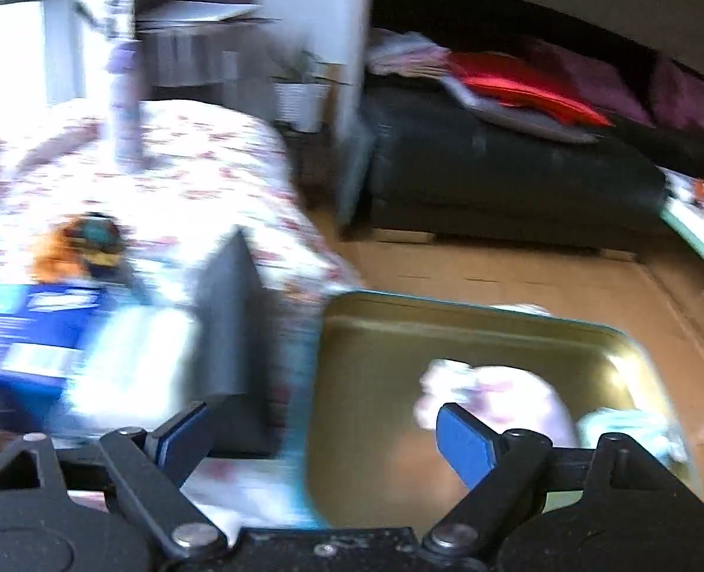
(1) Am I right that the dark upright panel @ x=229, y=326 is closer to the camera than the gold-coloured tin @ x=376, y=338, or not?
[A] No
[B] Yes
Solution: [B]
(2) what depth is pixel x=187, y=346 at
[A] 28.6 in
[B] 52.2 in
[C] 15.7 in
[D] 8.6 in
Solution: [D]
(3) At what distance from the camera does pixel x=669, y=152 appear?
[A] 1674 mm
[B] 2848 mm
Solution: [A]
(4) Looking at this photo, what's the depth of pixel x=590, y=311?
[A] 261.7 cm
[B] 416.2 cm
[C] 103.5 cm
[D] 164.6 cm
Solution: [C]
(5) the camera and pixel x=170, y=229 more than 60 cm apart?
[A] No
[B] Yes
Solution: [A]
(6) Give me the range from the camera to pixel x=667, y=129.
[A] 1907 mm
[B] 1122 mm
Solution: [A]
